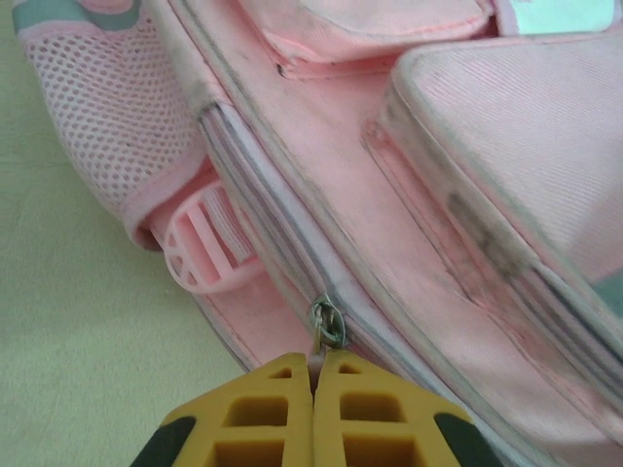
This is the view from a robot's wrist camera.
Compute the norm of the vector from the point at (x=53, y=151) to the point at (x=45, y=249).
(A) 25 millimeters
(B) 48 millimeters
(B)
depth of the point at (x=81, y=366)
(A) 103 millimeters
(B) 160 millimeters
(B)
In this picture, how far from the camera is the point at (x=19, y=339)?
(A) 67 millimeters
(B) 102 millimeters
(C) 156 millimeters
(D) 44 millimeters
(C)
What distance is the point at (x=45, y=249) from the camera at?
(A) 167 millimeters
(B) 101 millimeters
(A)
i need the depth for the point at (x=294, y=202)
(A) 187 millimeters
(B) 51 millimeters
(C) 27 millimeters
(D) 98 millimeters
(D)
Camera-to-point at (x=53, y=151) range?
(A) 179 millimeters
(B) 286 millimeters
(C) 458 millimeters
(A)
